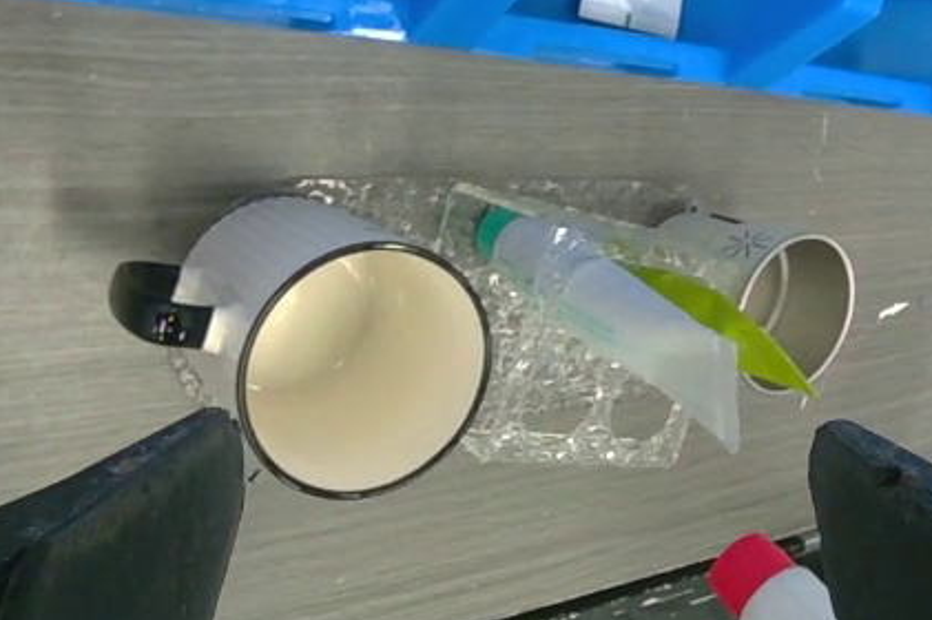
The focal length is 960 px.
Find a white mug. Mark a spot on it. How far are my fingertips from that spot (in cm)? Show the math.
Where the fingertips would meet: pixel (523, 433), depth ≈ 14.9 cm
White mug: pixel (335, 322), depth ≈ 40.7 cm
Forward = object depth - fingertip depth = 40.7 - 14.9 = 25.8 cm
Right of the fingertips ≈ -8.4 cm
Down from the fingertips ≈ -1.6 cm
Straight-line distance = √(forward² + right² + down²) = √(25.8² + (-8.4)² + (-1.6)²) = 27.2 cm
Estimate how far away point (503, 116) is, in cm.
42.7
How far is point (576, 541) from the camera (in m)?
0.53
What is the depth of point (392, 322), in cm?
38.1
